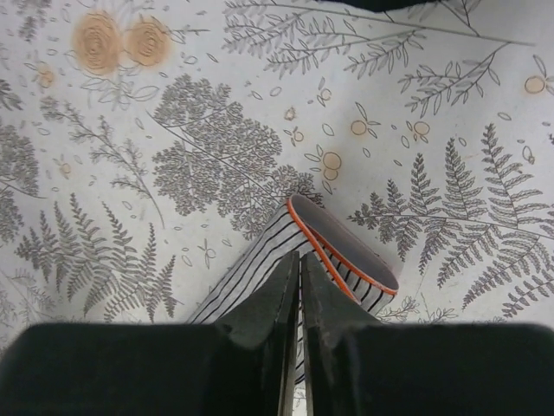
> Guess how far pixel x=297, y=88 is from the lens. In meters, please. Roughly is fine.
approximately 0.22 meters
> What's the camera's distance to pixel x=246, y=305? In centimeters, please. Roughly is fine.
approximately 9 centimeters
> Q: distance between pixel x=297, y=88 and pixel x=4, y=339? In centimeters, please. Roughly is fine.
approximately 35 centimeters
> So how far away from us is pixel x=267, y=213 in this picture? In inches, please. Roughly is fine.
approximately 9 inches
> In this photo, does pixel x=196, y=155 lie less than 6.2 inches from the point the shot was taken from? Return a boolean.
false
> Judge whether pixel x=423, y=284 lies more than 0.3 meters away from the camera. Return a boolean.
false
